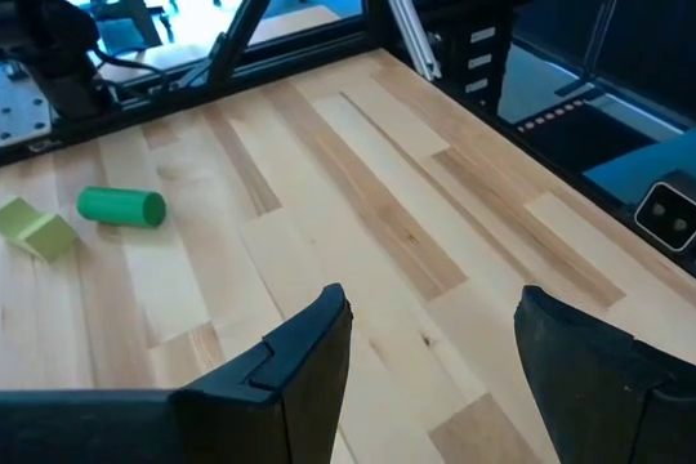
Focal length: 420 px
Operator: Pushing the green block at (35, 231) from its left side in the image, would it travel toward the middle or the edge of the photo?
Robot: the middle
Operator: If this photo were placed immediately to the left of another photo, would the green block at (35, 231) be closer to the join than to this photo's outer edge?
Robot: no
